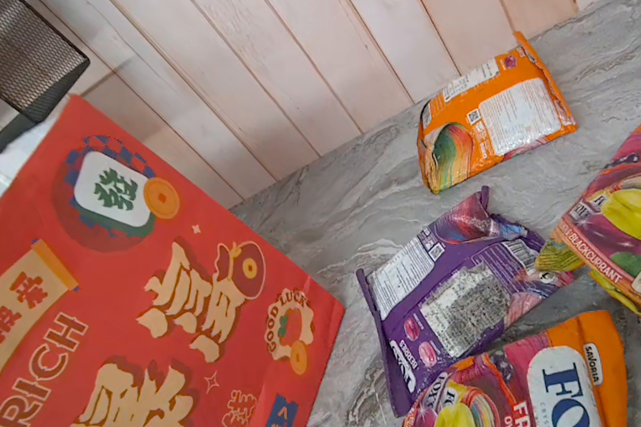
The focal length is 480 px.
Is the right half of the image free of the orange packet at (500, 112)?
(A) yes
(B) no
Answer: (B)
Sweeping a ruler's edge bottom-to-top across the picture, which object does it meet first, the purple packet at (452, 288) or the orange packet at (500, 112)?
(A) the orange packet
(B) the purple packet
Answer: (B)
Treating the picture as a map oriented with north at the top, which is further south: the purple packet at (452, 288) or the orange packet at (500, 112)?
(A) the purple packet
(B) the orange packet
Answer: (A)
